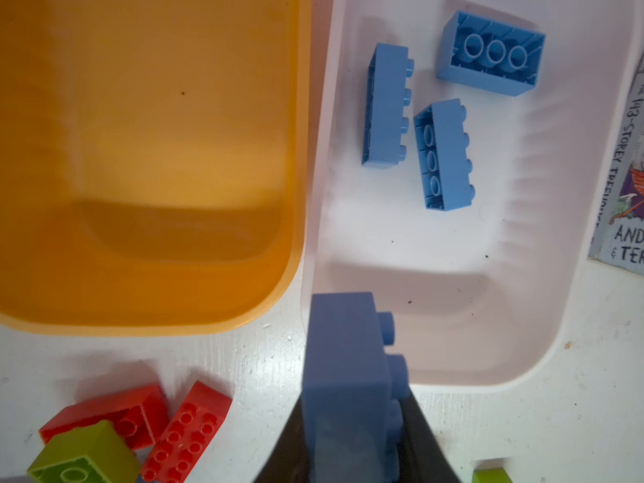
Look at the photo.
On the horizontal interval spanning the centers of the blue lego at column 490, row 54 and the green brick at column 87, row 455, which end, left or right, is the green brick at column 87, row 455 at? left
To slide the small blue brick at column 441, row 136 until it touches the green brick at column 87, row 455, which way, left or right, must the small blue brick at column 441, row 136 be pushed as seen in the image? left
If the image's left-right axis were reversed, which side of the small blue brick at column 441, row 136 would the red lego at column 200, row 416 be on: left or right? right
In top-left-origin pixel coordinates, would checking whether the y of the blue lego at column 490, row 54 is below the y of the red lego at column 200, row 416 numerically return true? yes
